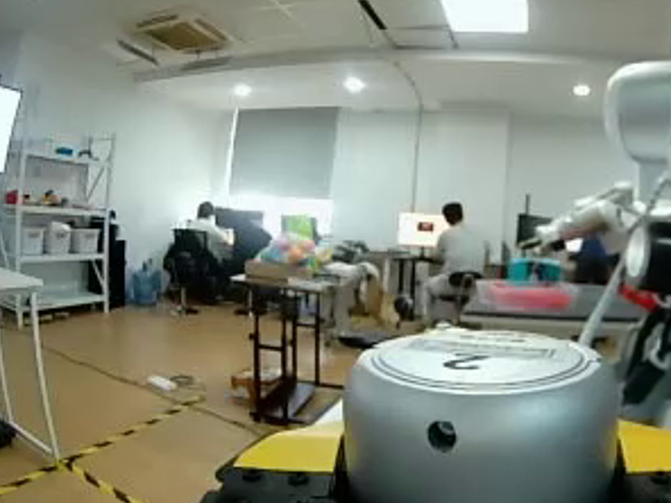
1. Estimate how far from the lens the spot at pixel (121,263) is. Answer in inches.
In this image, the depth of the spot at pixel (121,263) is roughly 193.2in.
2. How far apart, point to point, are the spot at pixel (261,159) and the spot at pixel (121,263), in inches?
Going straight from the spot at pixel (261,159) to the spot at pixel (121,263) covers 79.5in.
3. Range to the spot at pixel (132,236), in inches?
The depth of the spot at pixel (132,236) is 204.8in.
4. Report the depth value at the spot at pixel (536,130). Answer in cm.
The distance from the camera to the spot at pixel (536,130) is 453.8cm.
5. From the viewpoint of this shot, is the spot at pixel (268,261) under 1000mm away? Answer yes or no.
No.
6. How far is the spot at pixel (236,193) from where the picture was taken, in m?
The estimated depth of the spot at pixel (236,193) from the camera is 5.659m.
